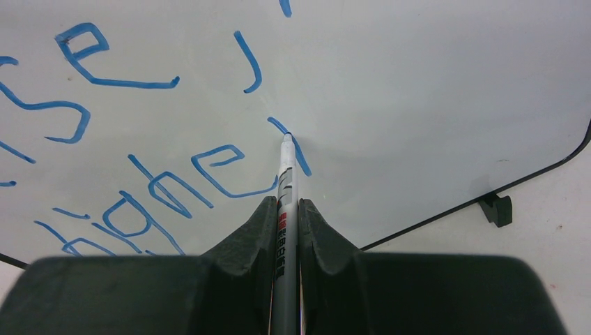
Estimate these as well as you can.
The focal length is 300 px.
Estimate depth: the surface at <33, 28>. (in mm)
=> 119 mm
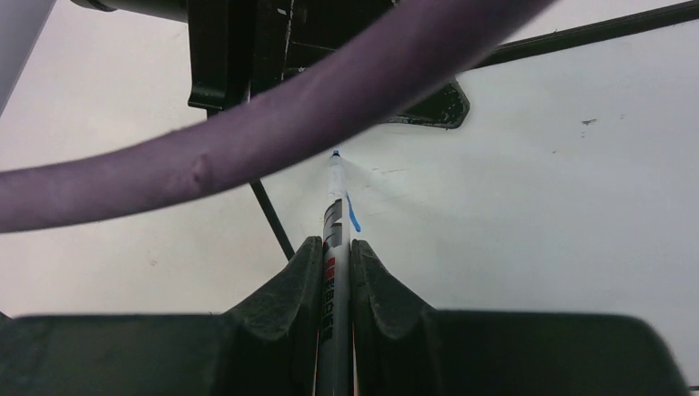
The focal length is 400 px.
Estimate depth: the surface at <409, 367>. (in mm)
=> 40 mm
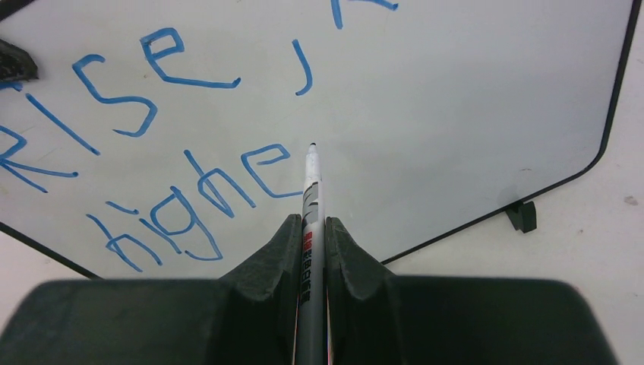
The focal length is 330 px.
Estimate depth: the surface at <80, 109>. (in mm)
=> 169 mm
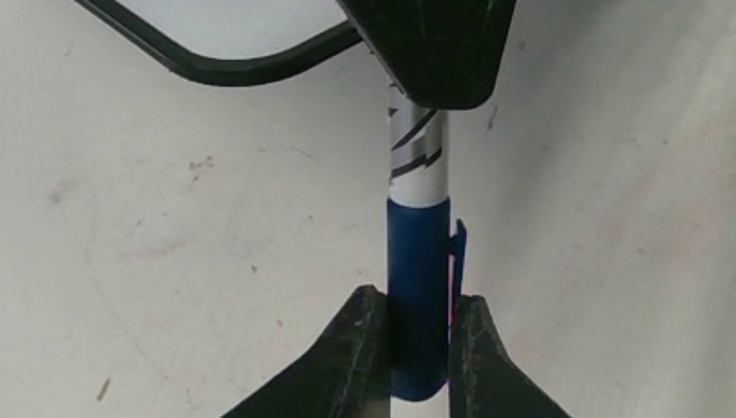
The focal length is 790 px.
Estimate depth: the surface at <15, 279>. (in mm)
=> 471 mm
